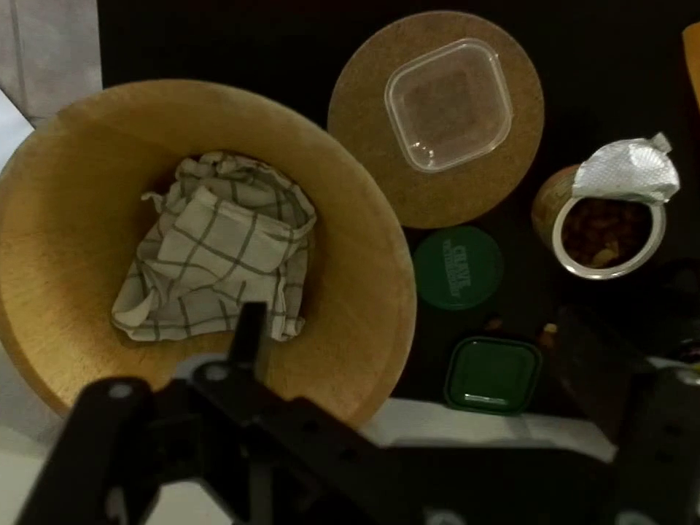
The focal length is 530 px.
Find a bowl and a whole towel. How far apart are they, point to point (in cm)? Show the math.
Bowl: at (57, 240), depth ≈ 42.1 cm
Whole towel: at (225, 248), depth ≈ 45.9 cm
Offset across the image ≈ 12.6 cm
Depth offset = 45.9 - 42.1 = 3.8 cm
Total distance = √(offset across the image² + depth offset²) = √(12.6² + 3.8²) = 13.2 cm
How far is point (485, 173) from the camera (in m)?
0.467
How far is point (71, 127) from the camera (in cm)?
34.6
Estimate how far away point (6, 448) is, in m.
0.473
